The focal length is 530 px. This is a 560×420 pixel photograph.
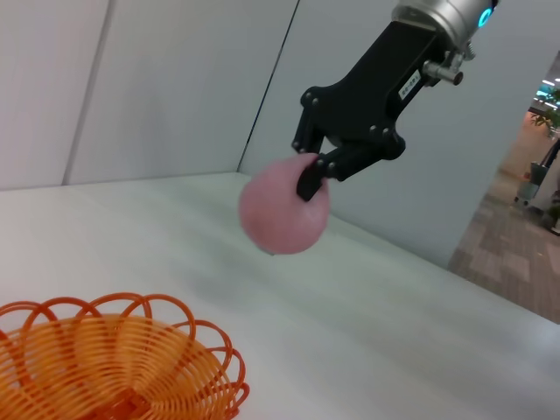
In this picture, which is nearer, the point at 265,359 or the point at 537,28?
the point at 265,359

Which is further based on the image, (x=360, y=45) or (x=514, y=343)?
(x=360, y=45)

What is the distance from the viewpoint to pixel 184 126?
749 mm

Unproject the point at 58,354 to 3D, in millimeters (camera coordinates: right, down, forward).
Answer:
(-120, 79, 298)

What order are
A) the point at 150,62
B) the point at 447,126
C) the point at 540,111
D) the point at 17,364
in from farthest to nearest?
the point at 540,111
the point at 447,126
the point at 150,62
the point at 17,364

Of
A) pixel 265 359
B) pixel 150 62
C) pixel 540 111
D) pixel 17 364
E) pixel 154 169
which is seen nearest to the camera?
pixel 17 364

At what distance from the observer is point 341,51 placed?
0.898 metres

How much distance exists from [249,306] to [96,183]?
0.269 meters

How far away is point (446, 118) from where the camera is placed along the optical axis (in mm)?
857

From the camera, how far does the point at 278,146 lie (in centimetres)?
95.5

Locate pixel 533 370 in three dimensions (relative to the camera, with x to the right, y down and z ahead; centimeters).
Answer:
(28.0, 17.1, 58.1)

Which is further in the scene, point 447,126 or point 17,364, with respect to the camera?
point 447,126

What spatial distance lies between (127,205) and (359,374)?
1.055ft

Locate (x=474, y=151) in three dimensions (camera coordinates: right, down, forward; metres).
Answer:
(0.318, -0.097, 0.852)

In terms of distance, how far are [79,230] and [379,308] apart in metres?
0.324

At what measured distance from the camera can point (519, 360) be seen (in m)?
0.594

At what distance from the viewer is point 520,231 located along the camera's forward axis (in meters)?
4.362

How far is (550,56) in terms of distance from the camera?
2.620 ft

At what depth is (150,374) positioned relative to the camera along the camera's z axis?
0.321 metres

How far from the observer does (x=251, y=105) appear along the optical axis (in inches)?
35.78

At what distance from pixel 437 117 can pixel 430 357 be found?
18.24 inches

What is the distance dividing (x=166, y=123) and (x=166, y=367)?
443 mm

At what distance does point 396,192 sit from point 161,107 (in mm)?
424
